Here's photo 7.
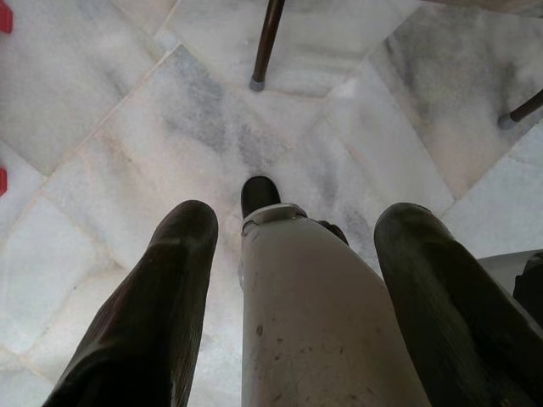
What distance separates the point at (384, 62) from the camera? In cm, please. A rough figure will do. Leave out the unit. 61
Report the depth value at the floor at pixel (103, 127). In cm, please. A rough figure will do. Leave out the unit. 59
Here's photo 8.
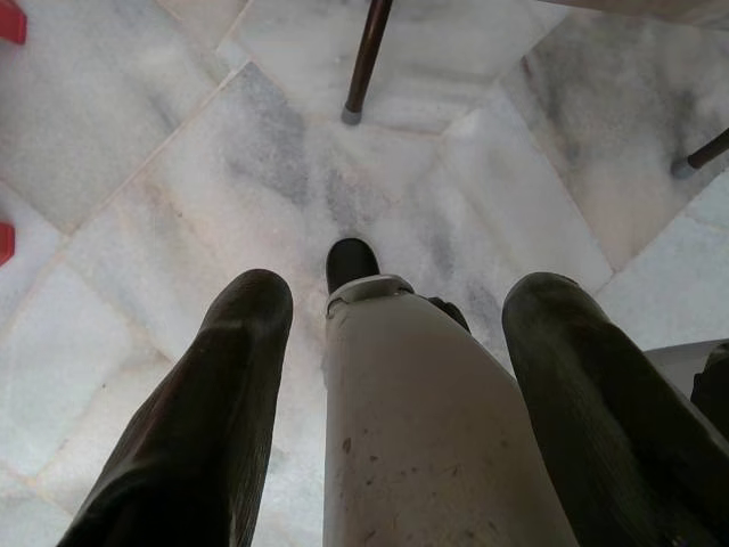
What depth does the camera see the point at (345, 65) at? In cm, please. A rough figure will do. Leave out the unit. 60
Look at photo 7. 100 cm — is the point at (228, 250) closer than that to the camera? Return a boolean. True
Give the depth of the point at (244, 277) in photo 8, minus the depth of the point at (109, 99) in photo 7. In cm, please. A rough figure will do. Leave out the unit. -49
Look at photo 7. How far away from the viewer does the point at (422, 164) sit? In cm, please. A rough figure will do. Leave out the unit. 64
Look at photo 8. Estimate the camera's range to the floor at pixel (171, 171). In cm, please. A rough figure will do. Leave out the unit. 60
